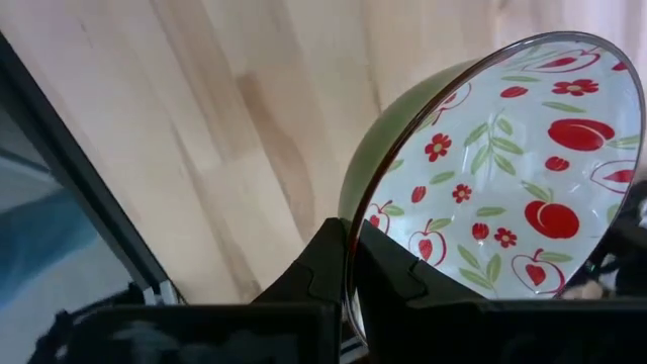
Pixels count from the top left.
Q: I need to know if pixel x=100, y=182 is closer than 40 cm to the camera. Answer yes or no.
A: Yes.
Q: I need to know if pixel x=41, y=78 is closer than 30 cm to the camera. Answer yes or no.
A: Yes.
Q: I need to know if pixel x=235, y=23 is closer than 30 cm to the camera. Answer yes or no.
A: Yes.
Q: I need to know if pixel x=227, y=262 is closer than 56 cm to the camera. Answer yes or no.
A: Yes.
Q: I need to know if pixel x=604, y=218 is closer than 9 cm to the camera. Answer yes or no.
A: No.
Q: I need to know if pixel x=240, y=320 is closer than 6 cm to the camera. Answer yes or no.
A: Yes.
